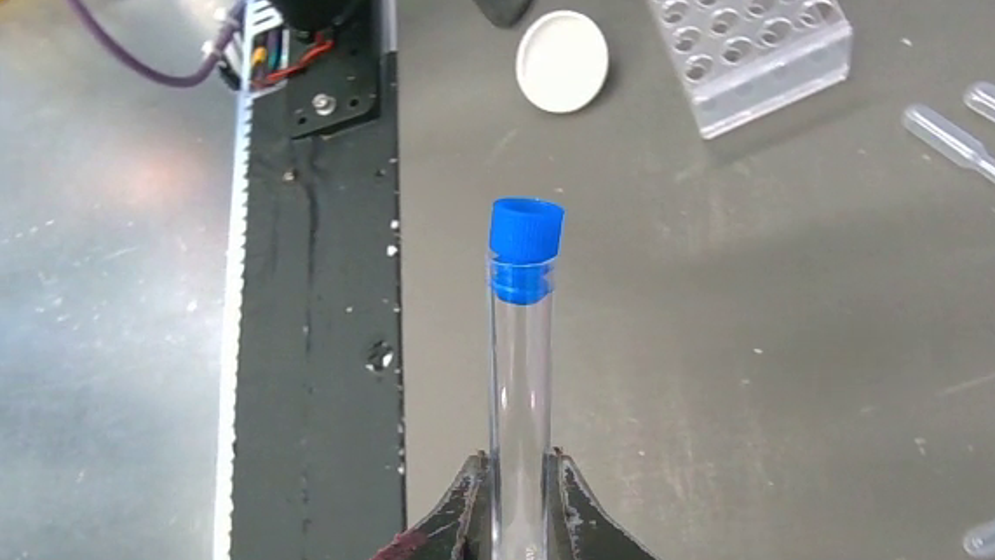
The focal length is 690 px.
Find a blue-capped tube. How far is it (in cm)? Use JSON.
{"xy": [527, 227], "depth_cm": 11.5}
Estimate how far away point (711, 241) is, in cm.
34.2
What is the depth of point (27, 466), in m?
0.47
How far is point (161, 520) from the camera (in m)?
0.42
